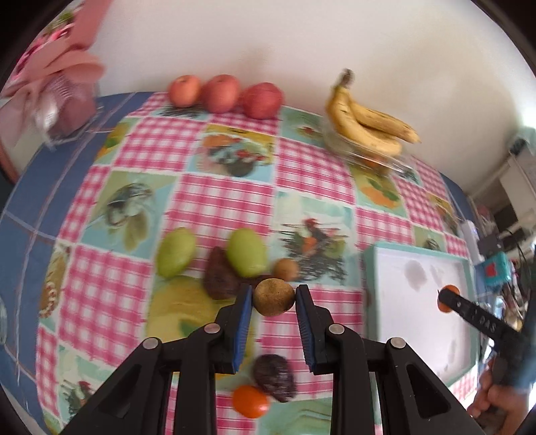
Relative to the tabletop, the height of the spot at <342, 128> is 5cm.
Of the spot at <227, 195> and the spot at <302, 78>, the spot at <227, 195> is lower.
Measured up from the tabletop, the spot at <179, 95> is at 2cm.
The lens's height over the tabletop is 21cm.
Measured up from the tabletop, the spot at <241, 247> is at 3cm.
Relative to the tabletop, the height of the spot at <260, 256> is 3cm.
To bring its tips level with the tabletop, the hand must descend 8cm.
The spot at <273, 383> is 3cm above the tabletop.
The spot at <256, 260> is 3cm above the tabletop.
